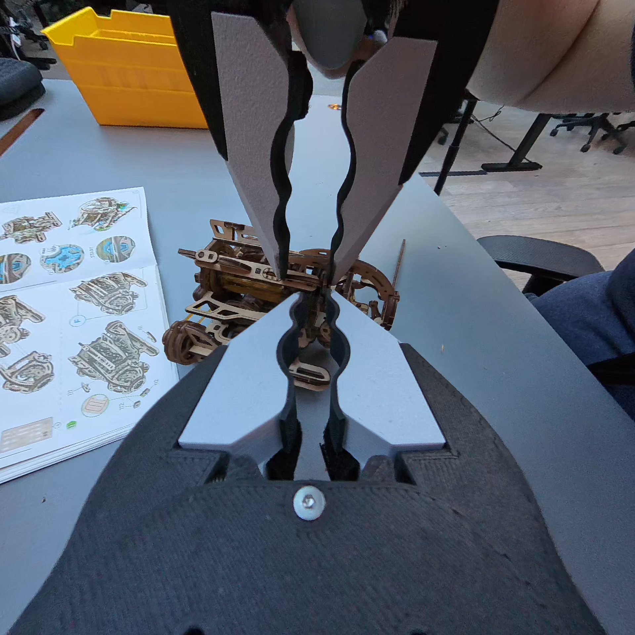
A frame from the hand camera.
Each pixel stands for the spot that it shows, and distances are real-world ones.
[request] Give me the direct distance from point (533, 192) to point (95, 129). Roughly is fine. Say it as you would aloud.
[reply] Two hundred sixty-one centimetres.
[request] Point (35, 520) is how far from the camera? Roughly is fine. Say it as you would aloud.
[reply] Fourteen centimetres.
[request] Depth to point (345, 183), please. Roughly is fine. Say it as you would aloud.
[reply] Twelve centimetres.
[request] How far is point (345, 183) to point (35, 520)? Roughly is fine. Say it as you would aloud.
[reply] Twenty-three centimetres.
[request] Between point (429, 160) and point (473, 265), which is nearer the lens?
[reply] Point (473, 265).
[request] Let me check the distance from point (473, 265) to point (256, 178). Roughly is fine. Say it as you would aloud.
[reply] Twenty-nine centimetres.
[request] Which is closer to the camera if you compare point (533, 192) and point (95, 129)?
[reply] Point (95, 129).
